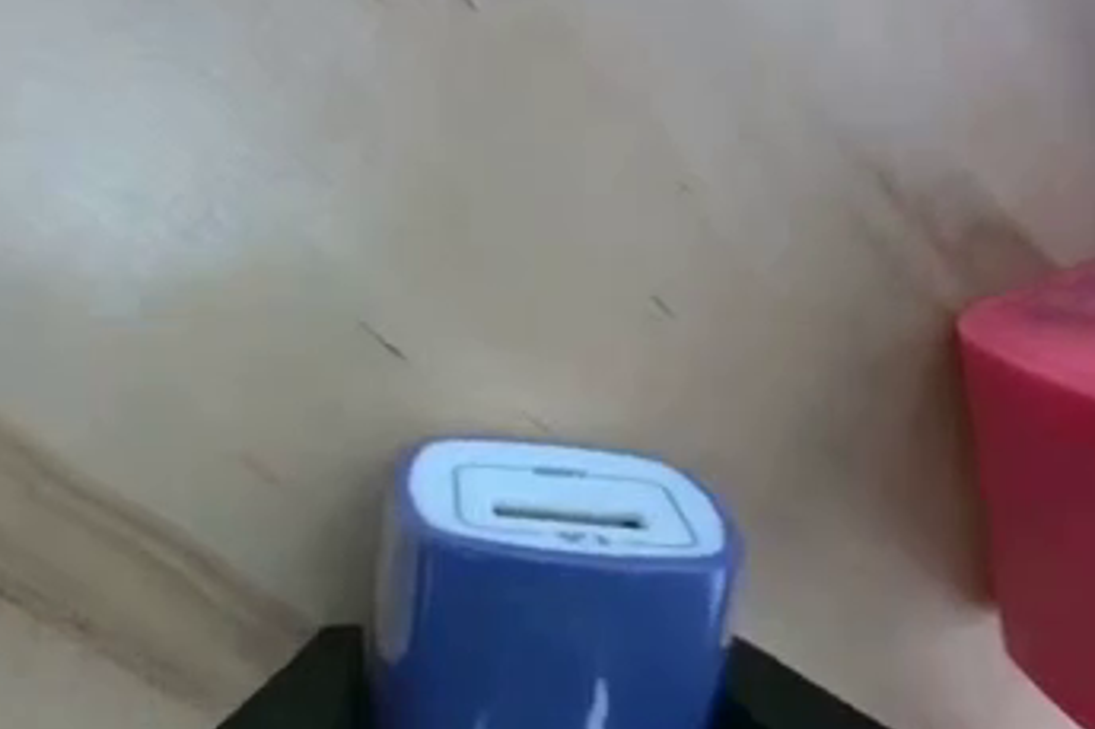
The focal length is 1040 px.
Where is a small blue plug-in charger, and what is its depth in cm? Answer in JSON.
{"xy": [561, 549], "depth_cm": 7.9}
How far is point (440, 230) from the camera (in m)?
0.093
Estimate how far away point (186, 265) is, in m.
0.092
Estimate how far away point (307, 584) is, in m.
0.104
